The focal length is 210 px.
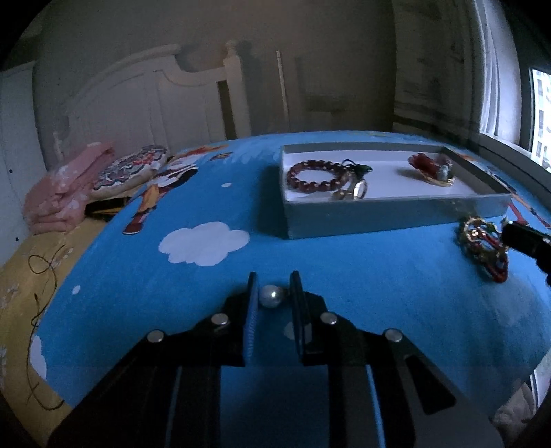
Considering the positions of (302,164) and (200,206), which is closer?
(200,206)

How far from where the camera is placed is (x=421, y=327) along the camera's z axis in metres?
0.09

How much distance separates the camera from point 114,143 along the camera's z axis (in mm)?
910

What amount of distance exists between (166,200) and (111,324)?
0.19m

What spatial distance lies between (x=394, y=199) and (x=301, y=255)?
0.09 metres

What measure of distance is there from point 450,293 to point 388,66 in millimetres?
1097

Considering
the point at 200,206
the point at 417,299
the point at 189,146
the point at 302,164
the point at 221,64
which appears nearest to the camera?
the point at 417,299

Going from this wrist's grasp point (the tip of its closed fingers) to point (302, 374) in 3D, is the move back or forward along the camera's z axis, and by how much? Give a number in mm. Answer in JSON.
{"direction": "back", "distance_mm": 44}

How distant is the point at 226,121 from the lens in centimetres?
89.9

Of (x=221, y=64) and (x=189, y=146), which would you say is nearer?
(x=221, y=64)

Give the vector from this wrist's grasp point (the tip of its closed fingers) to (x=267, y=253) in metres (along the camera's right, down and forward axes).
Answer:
(-0.005, -0.015, 0.033)

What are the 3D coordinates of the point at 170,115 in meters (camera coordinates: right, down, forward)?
(-0.522, -0.557, 0.866)

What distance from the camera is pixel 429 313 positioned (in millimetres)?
98

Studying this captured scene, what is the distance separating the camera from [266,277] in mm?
143

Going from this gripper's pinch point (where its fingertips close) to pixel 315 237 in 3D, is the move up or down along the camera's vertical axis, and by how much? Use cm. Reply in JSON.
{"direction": "up", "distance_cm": 2.6}

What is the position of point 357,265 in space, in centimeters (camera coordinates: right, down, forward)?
(5.8, 2.7, 14.1)

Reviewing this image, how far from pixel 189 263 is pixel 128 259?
7.8 cm

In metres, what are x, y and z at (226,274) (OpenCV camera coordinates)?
(-0.035, 0.035, 0.150)

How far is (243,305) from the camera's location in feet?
0.27

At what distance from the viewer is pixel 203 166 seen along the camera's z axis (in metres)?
0.36

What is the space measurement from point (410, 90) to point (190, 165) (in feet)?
2.60

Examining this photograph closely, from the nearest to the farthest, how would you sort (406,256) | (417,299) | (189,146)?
1. (417,299)
2. (406,256)
3. (189,146)

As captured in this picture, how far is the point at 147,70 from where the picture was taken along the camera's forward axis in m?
0.71

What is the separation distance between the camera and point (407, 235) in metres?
0.16

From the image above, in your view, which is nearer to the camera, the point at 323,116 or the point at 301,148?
the point at 301,148

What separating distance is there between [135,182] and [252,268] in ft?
2.25

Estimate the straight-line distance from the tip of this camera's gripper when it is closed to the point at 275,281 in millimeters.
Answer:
9
